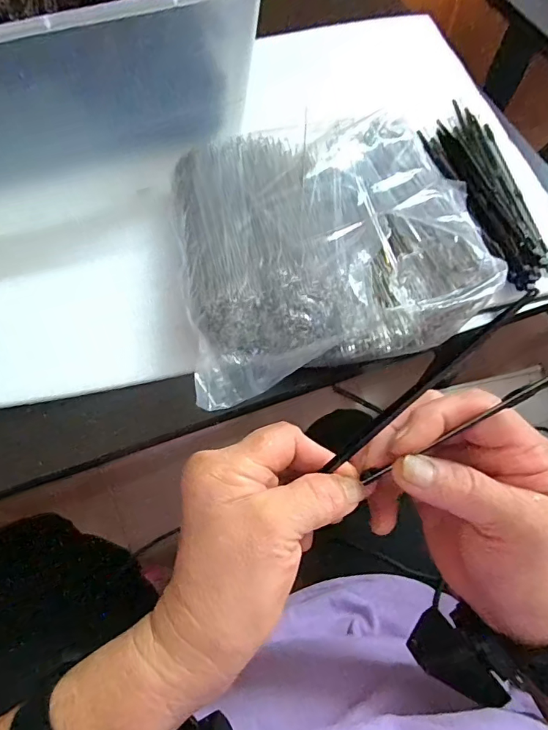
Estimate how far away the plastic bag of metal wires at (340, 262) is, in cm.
35.6
